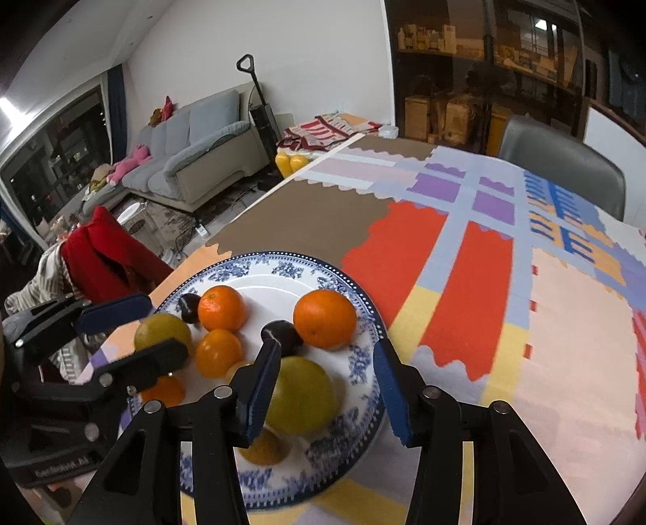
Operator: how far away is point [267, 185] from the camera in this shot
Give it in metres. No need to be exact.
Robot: 1.8
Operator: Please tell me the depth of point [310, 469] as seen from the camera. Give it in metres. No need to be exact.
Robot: 0.1
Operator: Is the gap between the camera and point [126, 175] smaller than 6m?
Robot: yes
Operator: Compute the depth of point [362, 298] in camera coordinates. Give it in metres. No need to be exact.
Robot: 0.2
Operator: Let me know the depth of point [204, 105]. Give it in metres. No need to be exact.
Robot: 1.6
